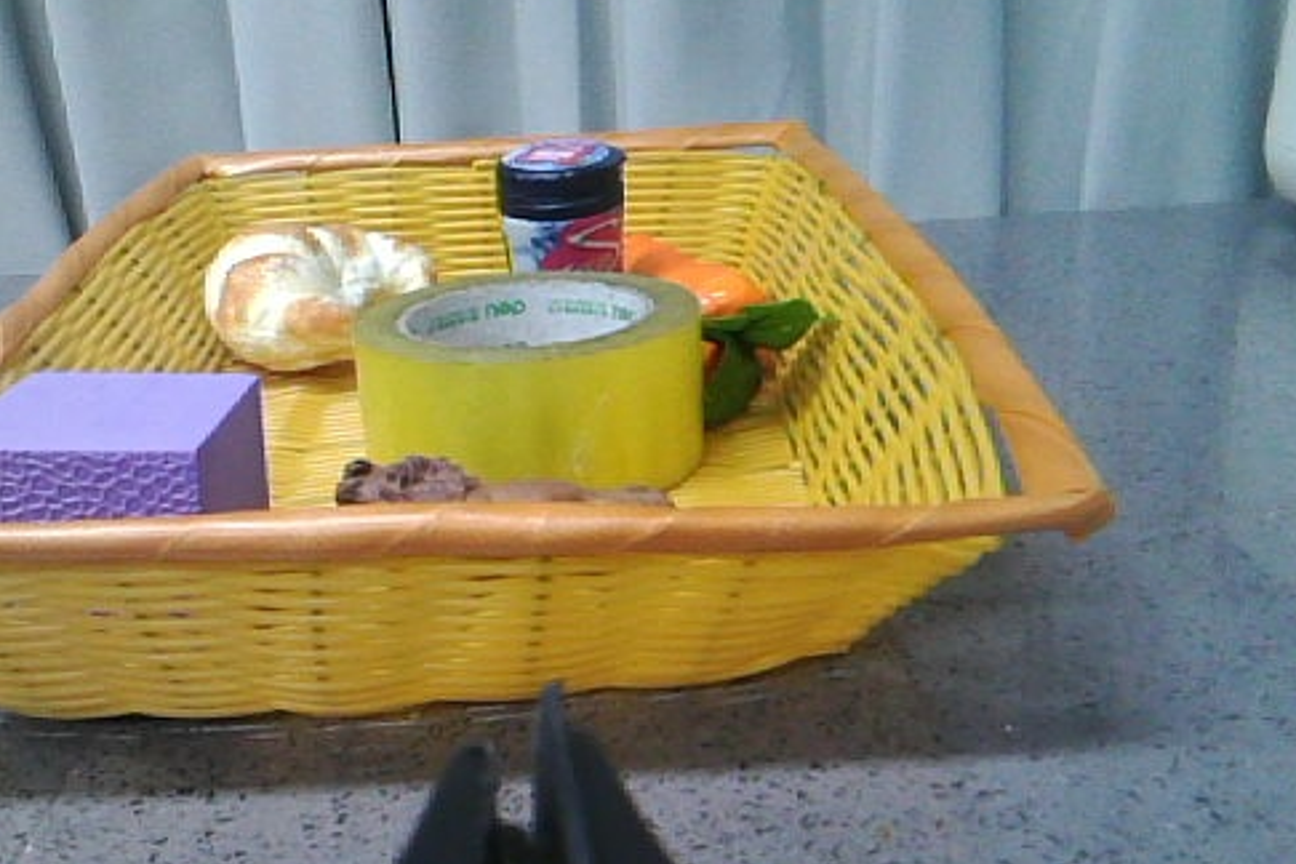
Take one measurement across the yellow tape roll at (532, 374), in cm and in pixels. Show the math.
True size ~ 10.4 cm
Opposite edges: (358, 381), (702, 381)
Size in the image = 702 - 358 = 344 px
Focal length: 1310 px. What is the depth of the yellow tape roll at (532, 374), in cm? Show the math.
Depth = focal length * true size / size in the image = 1310 * 10.4 / 344 = 39.6 cm
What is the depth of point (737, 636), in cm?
28.0
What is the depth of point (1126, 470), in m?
0.412
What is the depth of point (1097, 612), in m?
0.333
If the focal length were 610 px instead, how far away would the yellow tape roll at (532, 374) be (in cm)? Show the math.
Depth = focal length * true size / size in the image = 610 * 10.4 / 344 = 18.4 cm
